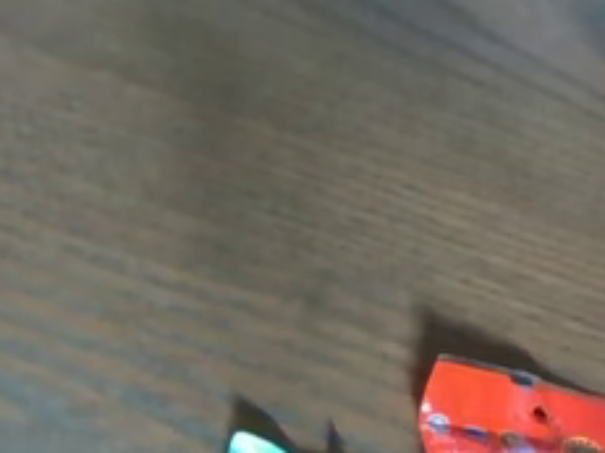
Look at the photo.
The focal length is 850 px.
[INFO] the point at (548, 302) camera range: 0.389 m
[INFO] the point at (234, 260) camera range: 0.366 m
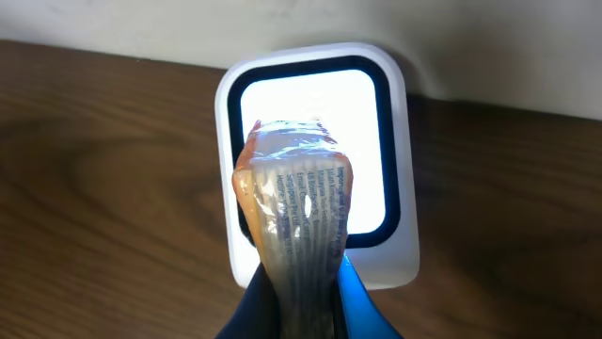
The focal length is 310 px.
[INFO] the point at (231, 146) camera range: 0.140 m
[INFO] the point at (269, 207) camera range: 0.068 m
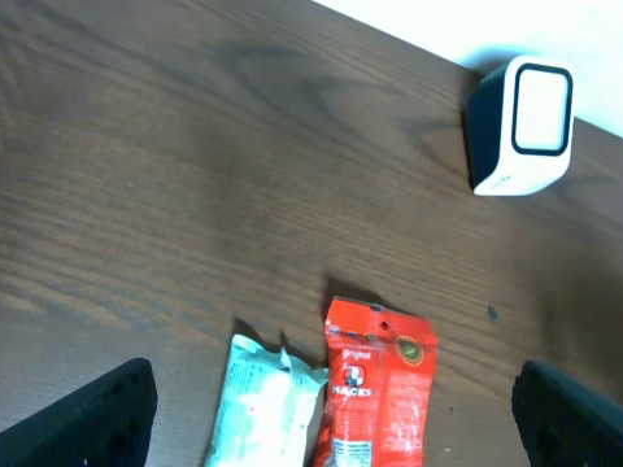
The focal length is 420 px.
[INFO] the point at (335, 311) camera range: 0.345 m
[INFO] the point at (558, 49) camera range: 0.427 m
